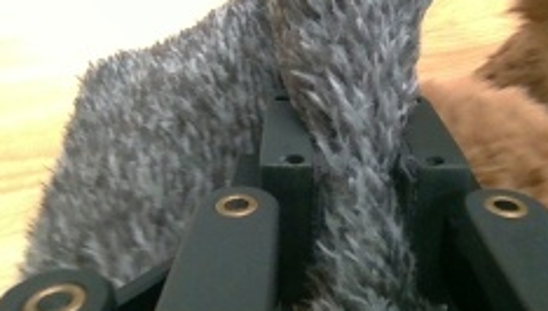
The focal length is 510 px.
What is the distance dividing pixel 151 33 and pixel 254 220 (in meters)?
0.23

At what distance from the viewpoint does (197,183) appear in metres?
0.12

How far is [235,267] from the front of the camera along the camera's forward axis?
65 millimetres

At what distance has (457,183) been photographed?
8.2 cm

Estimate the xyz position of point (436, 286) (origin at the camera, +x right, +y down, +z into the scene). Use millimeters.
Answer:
(27, 22, 84)

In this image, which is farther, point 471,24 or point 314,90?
point 471,24

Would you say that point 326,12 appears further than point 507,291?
Yes

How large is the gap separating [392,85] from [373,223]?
27 millimetres

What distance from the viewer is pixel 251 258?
0.219 feet

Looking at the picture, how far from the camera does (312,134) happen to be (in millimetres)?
94

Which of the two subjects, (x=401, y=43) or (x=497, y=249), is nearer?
(x=497, y=249)

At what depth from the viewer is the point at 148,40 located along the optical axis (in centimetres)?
28.1

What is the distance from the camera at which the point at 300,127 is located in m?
0.10

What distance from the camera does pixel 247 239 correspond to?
0.07 meters

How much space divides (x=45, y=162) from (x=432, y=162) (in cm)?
18.9

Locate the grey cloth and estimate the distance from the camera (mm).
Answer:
(347, 148), 91 mm

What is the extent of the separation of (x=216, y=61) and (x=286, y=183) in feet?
0.20

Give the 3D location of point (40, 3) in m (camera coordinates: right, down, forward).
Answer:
(-0.126, -0.083, 0.283)
